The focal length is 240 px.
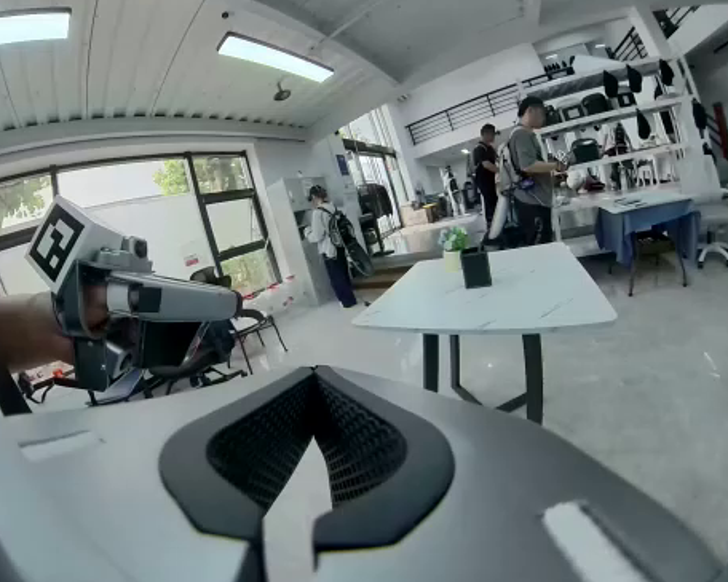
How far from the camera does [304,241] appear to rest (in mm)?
3164

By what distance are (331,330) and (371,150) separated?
417.7 centimetres

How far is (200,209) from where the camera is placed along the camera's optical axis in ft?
8.259

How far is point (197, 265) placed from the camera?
2.132 m

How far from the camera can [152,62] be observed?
0.934 m

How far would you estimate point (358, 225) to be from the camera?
403.4cm

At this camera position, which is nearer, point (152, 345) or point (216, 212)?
point (152, 345)

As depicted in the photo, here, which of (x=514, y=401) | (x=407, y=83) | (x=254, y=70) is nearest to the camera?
(x=514, y=401)

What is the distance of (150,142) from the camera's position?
1720 millimetres

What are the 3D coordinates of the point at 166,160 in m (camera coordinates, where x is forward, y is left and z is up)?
(2.128, 2.495, 1.629)

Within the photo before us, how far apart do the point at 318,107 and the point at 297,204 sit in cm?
167.7

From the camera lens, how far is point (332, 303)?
10.912 ft

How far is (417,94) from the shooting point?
5200 millimetres

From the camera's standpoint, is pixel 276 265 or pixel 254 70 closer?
pixel 254 70

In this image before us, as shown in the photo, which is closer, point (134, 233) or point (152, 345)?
point (152, 345)

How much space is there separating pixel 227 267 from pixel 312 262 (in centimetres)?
119.0

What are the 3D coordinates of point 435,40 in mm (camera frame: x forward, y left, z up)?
(1939, -1012, 2874)

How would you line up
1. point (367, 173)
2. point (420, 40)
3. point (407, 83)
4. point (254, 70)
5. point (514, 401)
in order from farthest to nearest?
point (367, 173) → point (407, 83) → point (420, 40) → point (254, 70) → point (514, 401)

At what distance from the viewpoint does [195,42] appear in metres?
0.976

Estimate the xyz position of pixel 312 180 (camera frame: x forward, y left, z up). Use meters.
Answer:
(3.289, 0.749, 1.652)

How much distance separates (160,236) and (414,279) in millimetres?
2937

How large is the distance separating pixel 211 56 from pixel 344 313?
3.080m

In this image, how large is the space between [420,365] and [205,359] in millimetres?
1485
